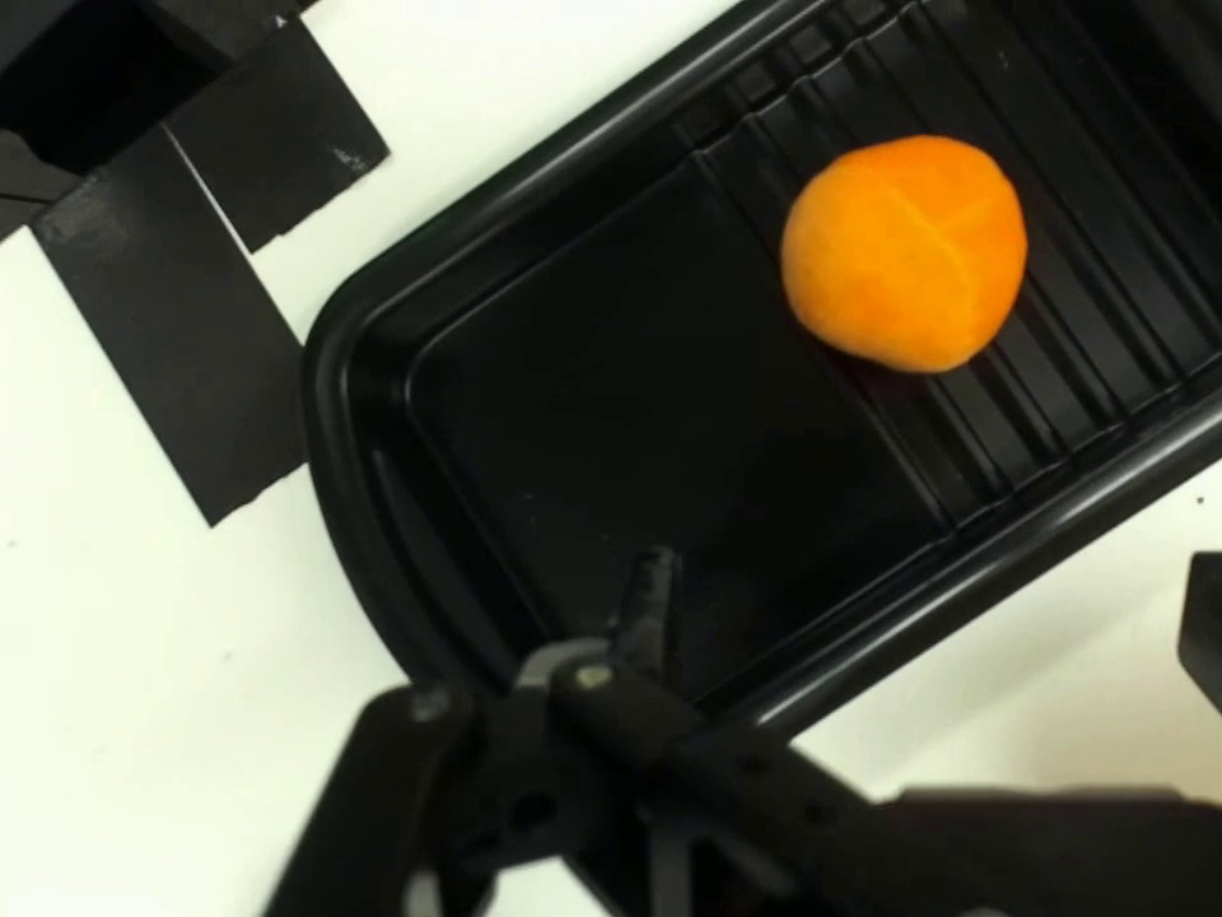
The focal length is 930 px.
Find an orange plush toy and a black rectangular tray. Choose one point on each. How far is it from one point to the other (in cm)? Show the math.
Orange plush toy: at (908, 256), depth: about 20.2 cm
Black rectangular tray: at (1151, 478), depth: about 21.8 cm
Difference across the image: about 7.7 cm
Depth difference = 21.8 - 20.2 = 1.6 cm
Straight-line distance = sqrt(difference across the image^2 + depth difference^2) = sqrt(7.7^2 + 1.6^2) = 7.9 cm
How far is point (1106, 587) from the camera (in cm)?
24.6
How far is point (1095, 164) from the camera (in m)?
0.243
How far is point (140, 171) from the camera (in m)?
0.266
